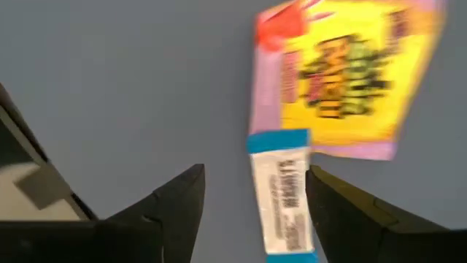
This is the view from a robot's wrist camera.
> Does a leftward nudge carry the yellow packet at (343,80) toward the centre or away from the centre of the image?
toward the centre
> If y counts upward from the bottom of the image, does max(y of the yellow packet at (343,80), y of the blue-and-white bar at (281,196)) equal the y of the yellow packet at (343,80)?
yes
